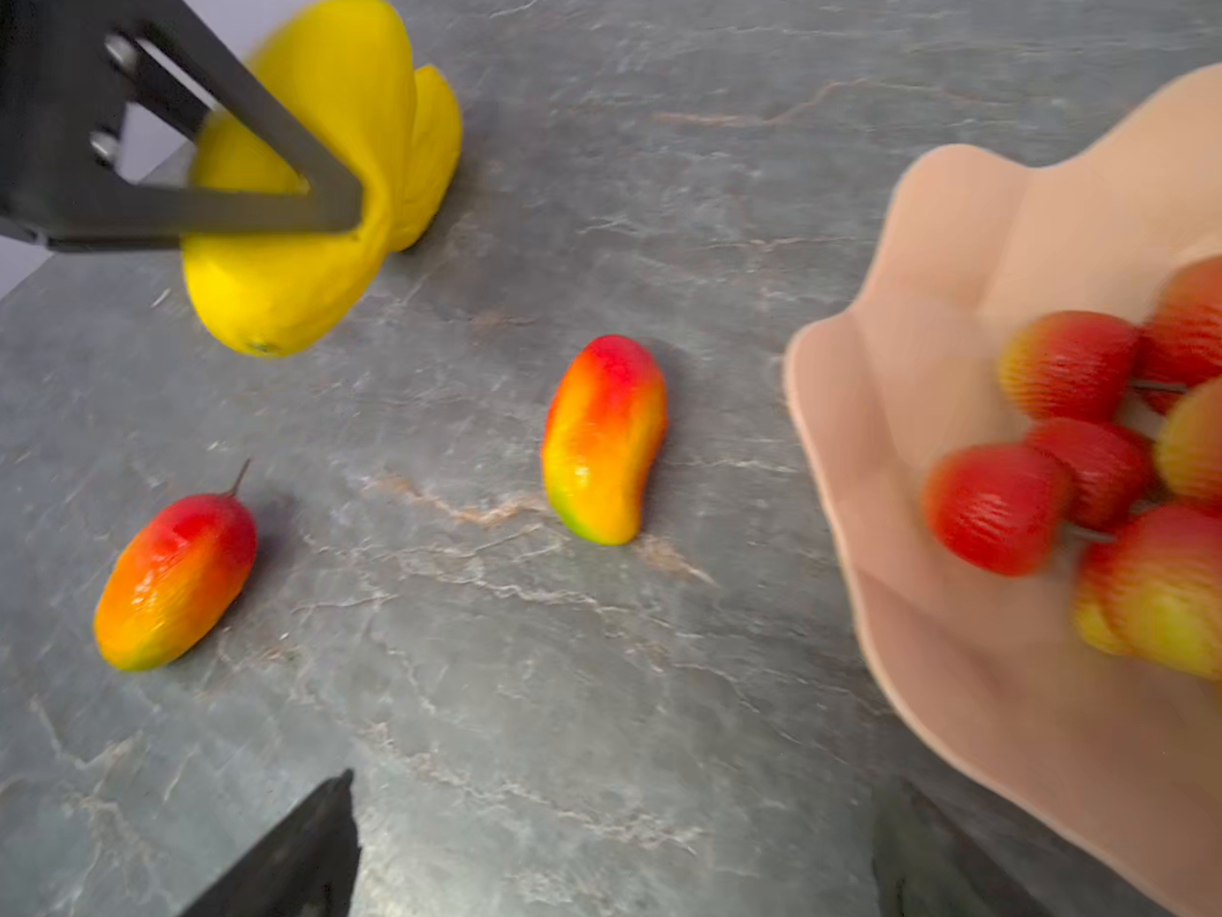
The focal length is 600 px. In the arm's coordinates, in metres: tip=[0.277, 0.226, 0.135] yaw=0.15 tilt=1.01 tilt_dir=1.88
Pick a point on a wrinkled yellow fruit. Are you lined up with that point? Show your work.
Wrinkled yellow fruit: pixel (276, 287)
Going straight down, the gripper lands at: (699, 827)
Gap right in the picture: about -0.106 m
Gap up in the picture: about 0.138 m
Picture right, in the arm's axes = (cos(yaw), sin(yaw)) = (cos(0.15), sin(0.15)) = (0.989, 0.149)
Picture up, in the arm's axes = (-sin(yaw), cos(yaw)) = (-0.149, 0.989)
Move = gap right * picture right + gap up * picture up = -0.106 * (0.989, 0.149) + 0.138 * (-0.149, 0.989) = (-0.125, 0.121) m
Target = tip + move = (0.277, 0.226) + (-0.125, 0.121) = (0.152, 0.347) m
Distance to move = sqrt((-0.125)^2 + 0.121^2) = 0.174 m
Lined up (within 0.02 m)? 0.174 >= 0.02, so no
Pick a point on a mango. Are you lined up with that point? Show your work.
Mango: pixel (606, 428)
Going straight down, the gripper lands at: (699, 827)
Gap right in the picture: about -0.019 m
Gap up in the picture: about 0.125 m
Picture right, in the arm's axes = (cos(yaw), sin(yaw)) = (cos(0.15), sin(0.15)) = (0.989, 0.149)
Picture up, in the arm's axes = (-sin(yaw), cos(yaw)) = (-0.149, 0.989)
Move = gap right * picture right + gap up * picture up = -0.019 * (0.989, 0.149) + 0.125 * (-0.149, 0.989) = (-0.037, 0.121) m
Target = tip + move = (0.277, 0.226) + (-0.037, 0.121) = (0.240, 0.347) m
Distance to move = sqrt((-0.037)^2 + 0.121^2) = 0.127 m
Lined up (within 0.02 m)? 0.127 >= 0.02, so no
